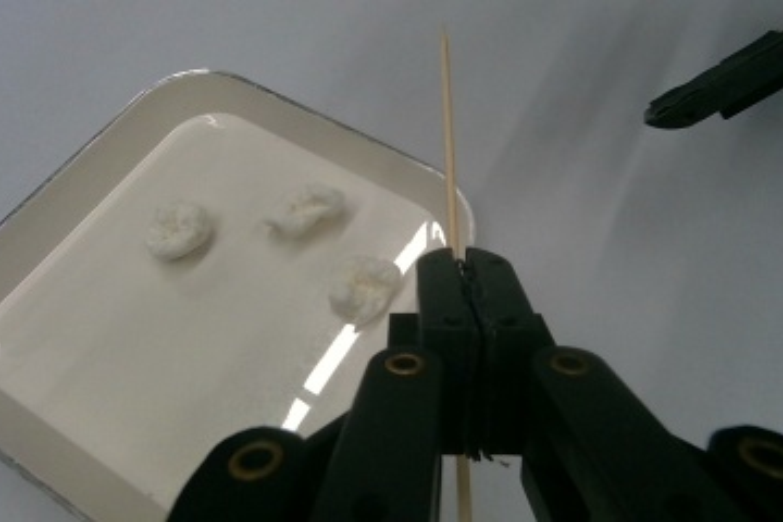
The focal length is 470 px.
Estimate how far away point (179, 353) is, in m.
0.163
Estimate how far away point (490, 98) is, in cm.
21.5
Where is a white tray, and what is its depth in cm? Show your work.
Pixel: (127, 355)
Endpoints: (18, 463), (362, 137)
Size in pixels = sqrt((362 - 18)**2 + (463 - 137)**2) = 474 px
Real size ~ 15.1 cm
Distance = focal length * real size / size in pixels = 470 * 15.1 / 474 = 15.0 cm
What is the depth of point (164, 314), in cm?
16.9
